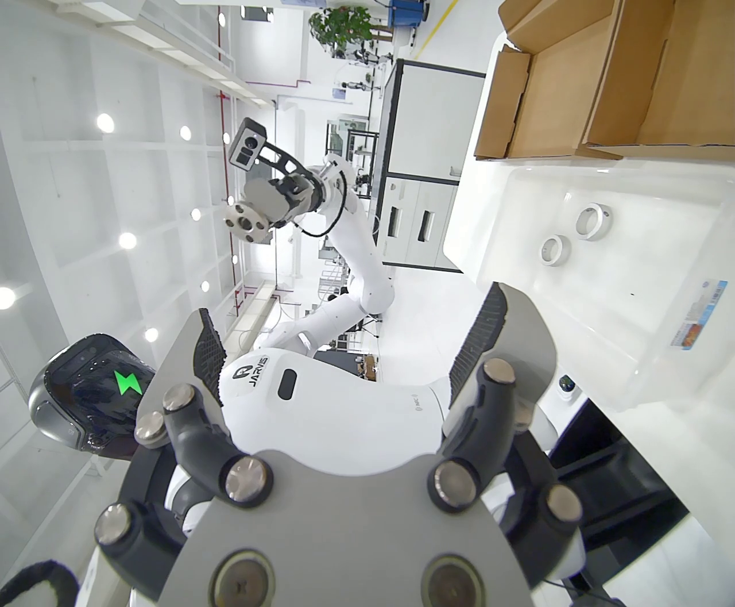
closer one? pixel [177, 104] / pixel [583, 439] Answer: pixel [583, 439]
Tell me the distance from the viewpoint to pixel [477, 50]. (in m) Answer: 2.058 m
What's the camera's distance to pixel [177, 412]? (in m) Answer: 0.071 m
